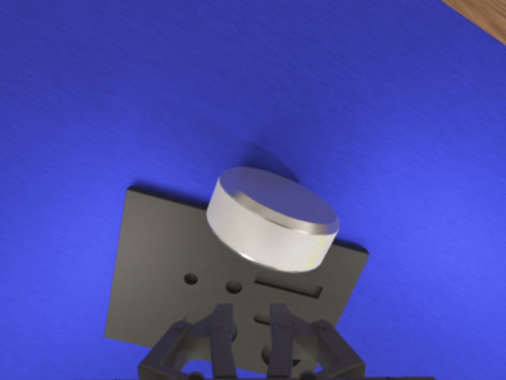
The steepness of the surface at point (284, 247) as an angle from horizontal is 5°.
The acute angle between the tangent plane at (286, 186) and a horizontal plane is 90°.
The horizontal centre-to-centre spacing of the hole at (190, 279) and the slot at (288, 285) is 3 in.
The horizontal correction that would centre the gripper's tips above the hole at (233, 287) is 3 in.
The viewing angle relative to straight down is 20°.
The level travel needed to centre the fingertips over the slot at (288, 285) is 3 in.
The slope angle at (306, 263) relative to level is 33°.
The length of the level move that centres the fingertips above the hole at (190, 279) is 3 in.
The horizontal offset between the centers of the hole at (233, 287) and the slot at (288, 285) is 2 in.
